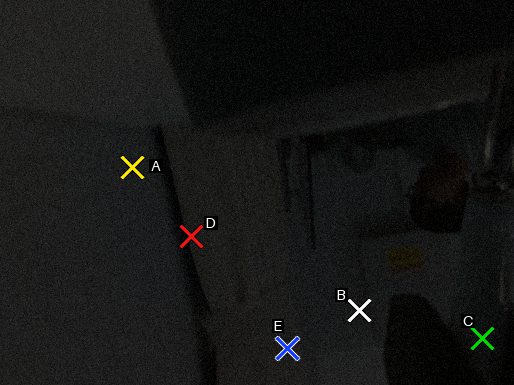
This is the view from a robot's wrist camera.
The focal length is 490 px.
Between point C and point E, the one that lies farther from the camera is point E.
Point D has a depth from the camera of 834 millimeters.
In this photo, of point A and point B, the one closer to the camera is point A.
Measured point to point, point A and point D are 188 millimeters apart.
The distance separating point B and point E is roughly 2738 millimeters.
